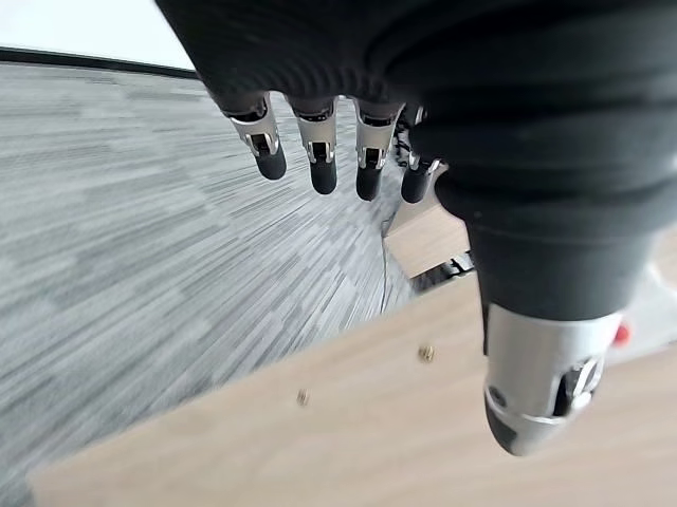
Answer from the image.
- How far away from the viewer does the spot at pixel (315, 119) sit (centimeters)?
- 14.6 cm
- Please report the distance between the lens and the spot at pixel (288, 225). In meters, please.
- 1.418 m
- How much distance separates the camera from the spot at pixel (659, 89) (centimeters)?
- 4.1 cm
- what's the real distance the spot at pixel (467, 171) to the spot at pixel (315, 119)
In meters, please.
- 0.105 m
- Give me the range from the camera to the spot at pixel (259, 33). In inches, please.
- 2.5 in
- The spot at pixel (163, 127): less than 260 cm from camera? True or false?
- true
